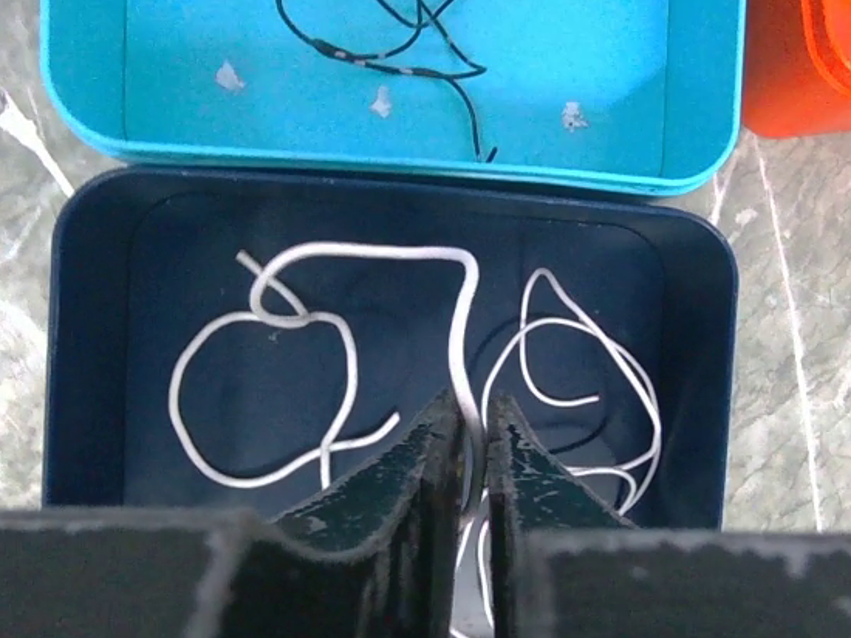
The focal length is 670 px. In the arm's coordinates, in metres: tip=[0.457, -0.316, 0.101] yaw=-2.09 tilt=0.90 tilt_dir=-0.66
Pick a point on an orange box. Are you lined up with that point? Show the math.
Orange box: at (816, 36)
Going straight down, the gripper lands at: (441, 371)
Gap right in the image ≈ 0.105 m
Gap up in the image ≈ 0.104 m
Image right, in the arm's axes = (cos(yaw), sin(yaw)) = (cos(-2.09), sin(-2.09)) = (-0.496, -0.868)
Image up, in the arm's axes = (-sin(yaw), cos(yaw)) = (0.868, -0.496)
Move = gap right * image right + gap up * image up = 0.105 * (-0.496, -0.868) + 0.104 * (0.868, -0.496) = (0.038, -0.143) m
New position = tip + move = (0.457, -0.316) + (0.038, -0.143) = (0.495, -0.459) m
Length of the move = sqrt(0.038^2 + (-0.143)^2) = 0.148 m
Lined up (within 0.02 m)? 0.148 >= 0.02, so no
